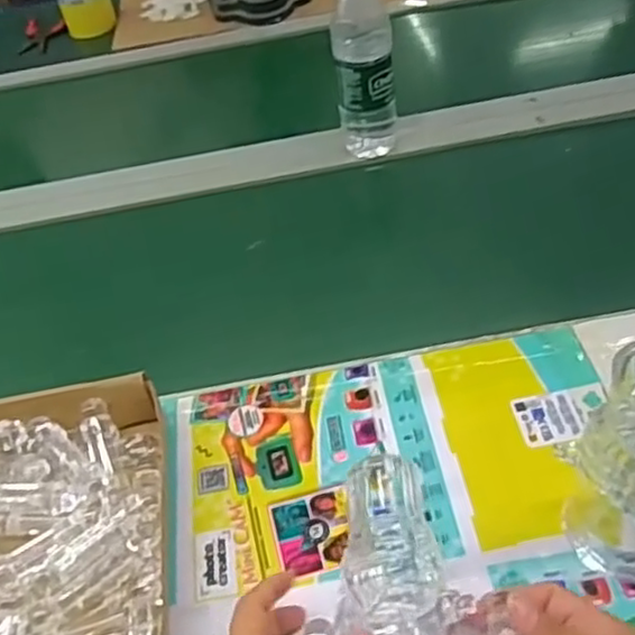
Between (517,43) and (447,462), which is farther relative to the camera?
(517,43)

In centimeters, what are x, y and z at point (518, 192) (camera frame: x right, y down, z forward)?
(27.8, -17.3, 100.5)

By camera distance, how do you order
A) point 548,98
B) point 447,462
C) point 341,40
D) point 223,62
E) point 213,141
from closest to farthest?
point 447,462 → point 341,40 → point 548,98 → point 223,62 → point 213,141

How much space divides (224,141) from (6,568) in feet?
7.128

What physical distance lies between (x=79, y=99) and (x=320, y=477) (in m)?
2.416

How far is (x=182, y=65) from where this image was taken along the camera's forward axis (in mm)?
2379

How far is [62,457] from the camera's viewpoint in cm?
57.3

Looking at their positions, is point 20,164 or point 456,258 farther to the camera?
point 20,164

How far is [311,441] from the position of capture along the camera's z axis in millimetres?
587

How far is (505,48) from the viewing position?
8.322 feet

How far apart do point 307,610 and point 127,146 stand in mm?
2455

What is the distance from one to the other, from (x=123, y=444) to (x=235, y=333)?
0.421 meters

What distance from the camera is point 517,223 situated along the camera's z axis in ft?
3.346

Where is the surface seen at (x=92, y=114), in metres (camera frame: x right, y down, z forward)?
(-0.815, -0.734, 2.627)

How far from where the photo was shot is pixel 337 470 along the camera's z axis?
22.34 inches

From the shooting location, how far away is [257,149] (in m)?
0.938

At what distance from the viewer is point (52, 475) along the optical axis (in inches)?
22.31

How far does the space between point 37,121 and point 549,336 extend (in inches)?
97.39

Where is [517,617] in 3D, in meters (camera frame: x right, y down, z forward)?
(0.107, 0.161, 0.397)

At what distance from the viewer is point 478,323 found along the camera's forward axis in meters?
1.038

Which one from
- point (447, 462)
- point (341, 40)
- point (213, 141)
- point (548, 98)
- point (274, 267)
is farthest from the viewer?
point (213, 141)

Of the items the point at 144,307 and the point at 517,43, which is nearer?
the point at 144,307

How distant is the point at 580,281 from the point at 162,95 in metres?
1.879
